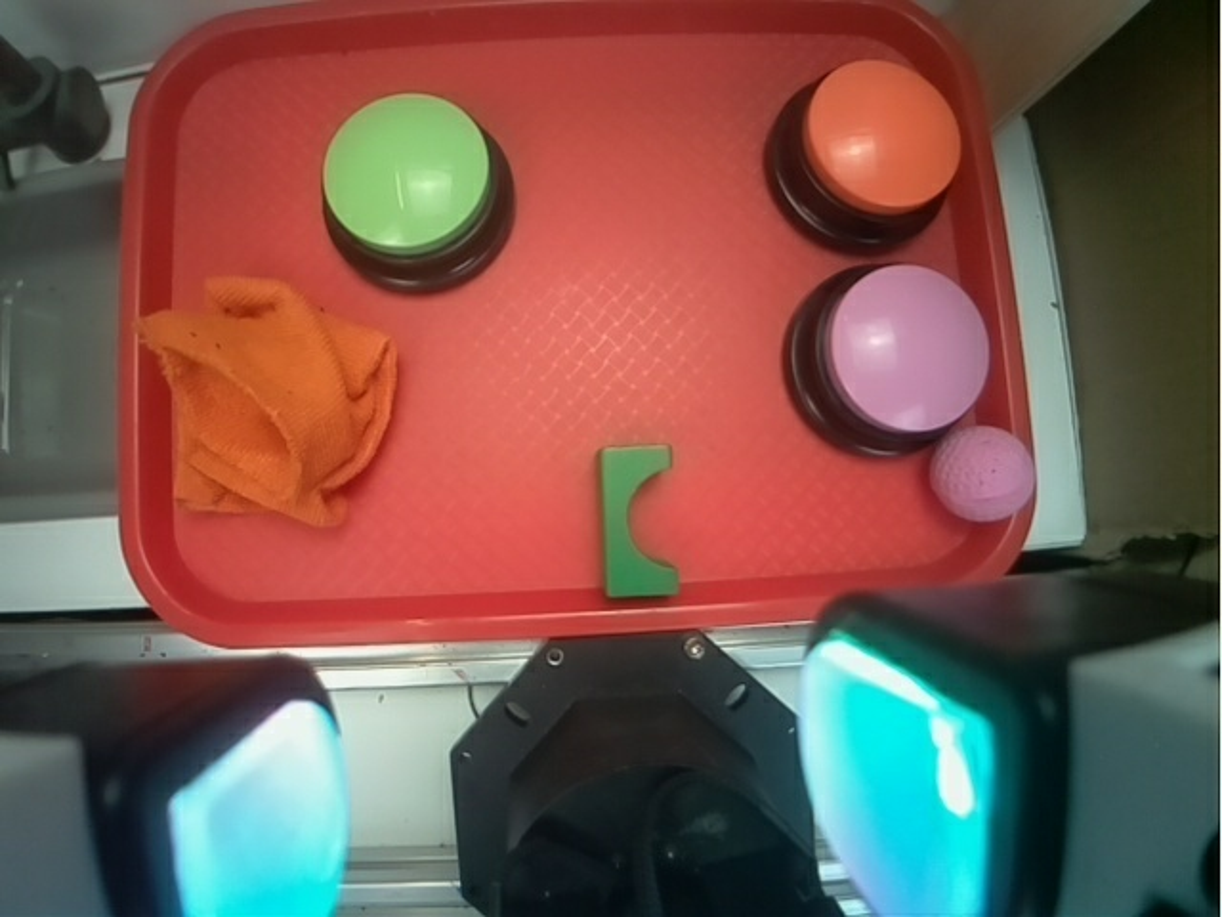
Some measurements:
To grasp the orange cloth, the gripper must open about 86 mm.
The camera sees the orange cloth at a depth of 222 mm.
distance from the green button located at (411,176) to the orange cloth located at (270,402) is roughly 111 mm
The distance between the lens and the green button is 256 mm.
